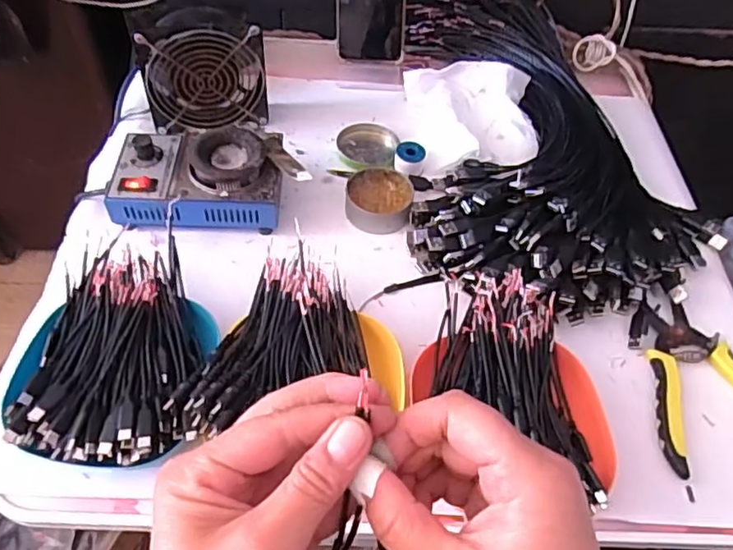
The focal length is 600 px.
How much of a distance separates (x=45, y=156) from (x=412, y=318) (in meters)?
0.72

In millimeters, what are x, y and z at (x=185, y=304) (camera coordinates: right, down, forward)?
(-142, 23, 474)

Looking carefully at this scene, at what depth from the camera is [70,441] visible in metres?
0.39

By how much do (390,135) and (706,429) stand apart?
39.7 cm

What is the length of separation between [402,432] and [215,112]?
488 millimetres

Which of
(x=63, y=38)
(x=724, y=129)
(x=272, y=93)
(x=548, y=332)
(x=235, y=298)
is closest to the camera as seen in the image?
(x=548, y=332)

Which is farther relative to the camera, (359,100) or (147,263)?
(359,100)

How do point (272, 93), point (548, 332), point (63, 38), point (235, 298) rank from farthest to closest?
1. point (63, 38)
2. point (272, 93)
3. point (235, 298)
4. point (548, 332)

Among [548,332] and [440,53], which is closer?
[548,332]

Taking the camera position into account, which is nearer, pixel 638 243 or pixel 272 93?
pixel 638 243

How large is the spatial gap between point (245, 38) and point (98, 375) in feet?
1.11

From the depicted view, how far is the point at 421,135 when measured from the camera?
64.0 centimetres

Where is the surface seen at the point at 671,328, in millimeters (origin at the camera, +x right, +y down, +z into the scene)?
(253, 45, 506)

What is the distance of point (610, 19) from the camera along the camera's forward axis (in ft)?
2.36

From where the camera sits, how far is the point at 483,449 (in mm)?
227

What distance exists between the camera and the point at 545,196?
554 mm

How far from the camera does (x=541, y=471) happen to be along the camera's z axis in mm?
217

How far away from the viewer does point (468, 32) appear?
0.72 metres

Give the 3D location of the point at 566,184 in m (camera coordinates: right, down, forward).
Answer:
(0.187, -0.085, 0.570)

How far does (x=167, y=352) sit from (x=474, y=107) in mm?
424

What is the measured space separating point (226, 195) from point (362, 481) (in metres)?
0.35

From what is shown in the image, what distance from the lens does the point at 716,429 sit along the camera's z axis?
0.46 meters

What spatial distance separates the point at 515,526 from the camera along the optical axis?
21.4 centimetres
